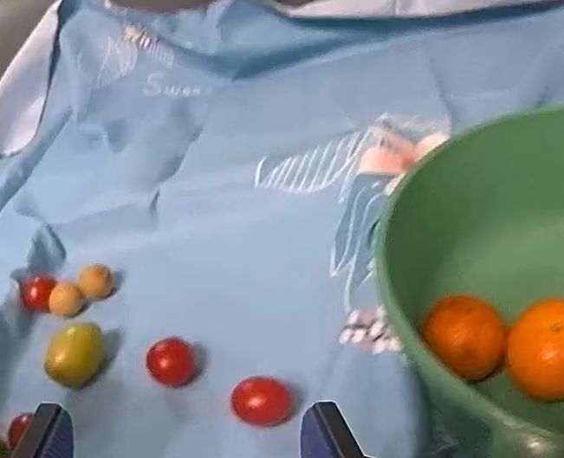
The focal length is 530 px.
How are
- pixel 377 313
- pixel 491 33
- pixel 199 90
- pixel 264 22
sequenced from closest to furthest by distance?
pixel 377 313, pixel 491 33, pixel 264 22, pixel 199 90

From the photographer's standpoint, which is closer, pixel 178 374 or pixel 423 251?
pixel 423 251

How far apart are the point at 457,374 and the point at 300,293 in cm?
12.5

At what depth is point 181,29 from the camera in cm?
59.4

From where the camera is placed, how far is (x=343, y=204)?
368mm

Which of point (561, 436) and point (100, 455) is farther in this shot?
point (100, 455)

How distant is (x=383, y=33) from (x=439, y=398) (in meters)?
0.52

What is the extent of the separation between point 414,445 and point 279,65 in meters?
0.52

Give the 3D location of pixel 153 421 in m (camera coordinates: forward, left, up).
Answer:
(0.278, 0.070, -0.107)

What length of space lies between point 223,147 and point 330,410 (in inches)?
15.54

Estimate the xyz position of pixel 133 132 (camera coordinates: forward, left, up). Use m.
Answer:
(0.581, 0.165, 0.111)

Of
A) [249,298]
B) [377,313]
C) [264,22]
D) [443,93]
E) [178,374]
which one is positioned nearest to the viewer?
[377,313]

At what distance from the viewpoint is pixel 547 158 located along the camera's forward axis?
0.27 meters

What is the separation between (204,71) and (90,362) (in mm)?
442

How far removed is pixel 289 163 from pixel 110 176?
0.17 metres

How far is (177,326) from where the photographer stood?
13.16 inches

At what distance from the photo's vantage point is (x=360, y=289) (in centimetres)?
27.4

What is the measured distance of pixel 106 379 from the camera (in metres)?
0.31

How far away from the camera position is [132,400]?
294 millimetres

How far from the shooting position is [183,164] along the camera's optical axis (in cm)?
47.3

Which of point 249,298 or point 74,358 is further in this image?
point 249,298

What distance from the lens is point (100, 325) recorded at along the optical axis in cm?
35.7

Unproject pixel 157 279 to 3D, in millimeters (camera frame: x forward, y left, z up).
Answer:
(378, 90, -36)
